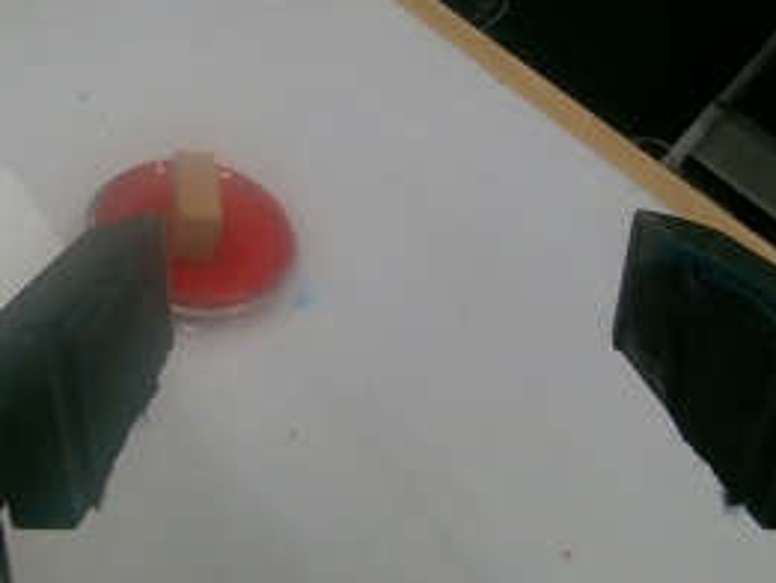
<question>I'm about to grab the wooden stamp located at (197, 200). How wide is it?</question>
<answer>1.7 cm</answer>
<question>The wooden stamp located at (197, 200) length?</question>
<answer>4.0 cm</answer>
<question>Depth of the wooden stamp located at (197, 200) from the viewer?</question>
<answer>22.4 cm</answer>
